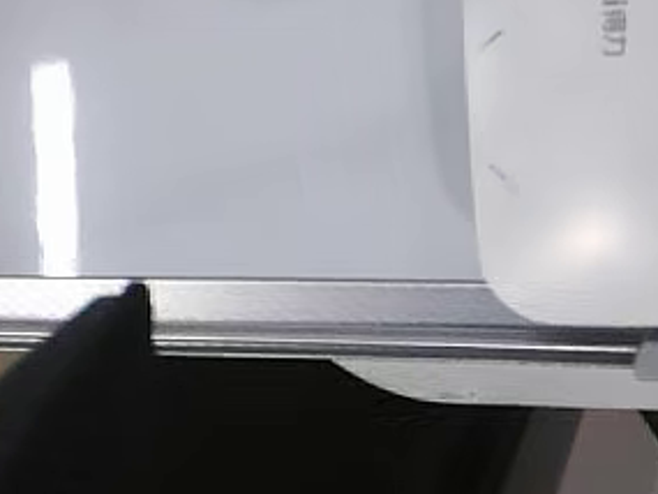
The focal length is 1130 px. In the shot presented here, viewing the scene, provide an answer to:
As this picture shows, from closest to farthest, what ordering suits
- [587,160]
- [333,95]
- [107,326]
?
[107,326], [587,160], [333,95]

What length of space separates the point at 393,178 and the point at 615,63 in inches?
2.69

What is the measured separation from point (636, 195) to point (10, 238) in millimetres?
163

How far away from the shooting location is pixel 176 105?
0.279 m

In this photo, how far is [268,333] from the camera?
27.5 cm

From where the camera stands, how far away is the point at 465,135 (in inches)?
10.03

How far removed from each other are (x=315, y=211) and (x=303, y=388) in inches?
2.33

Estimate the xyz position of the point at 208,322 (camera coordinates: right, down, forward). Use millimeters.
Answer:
(-29, 18, 284)

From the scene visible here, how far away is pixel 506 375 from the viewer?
0.865 ft

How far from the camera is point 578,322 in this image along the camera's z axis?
22.8 cm

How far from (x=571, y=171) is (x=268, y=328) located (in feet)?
0.300

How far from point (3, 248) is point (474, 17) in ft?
0.477

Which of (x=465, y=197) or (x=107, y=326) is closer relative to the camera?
(x=107, y=326)

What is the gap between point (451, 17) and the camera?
252mm

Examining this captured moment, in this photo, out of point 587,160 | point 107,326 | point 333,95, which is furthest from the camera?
point 333,95

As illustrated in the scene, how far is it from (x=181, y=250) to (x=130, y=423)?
0.169 meters

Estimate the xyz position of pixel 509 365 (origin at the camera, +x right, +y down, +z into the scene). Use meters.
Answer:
(0.041, 0.027, 0.258)

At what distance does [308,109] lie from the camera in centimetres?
26.7

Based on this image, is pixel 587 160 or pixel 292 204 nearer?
pixel 587 160

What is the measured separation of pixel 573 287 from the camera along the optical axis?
22.5cm

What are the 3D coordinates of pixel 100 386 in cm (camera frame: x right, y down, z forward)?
(-2.1, 1.3, 10.9)

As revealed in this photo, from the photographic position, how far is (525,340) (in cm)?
25.3
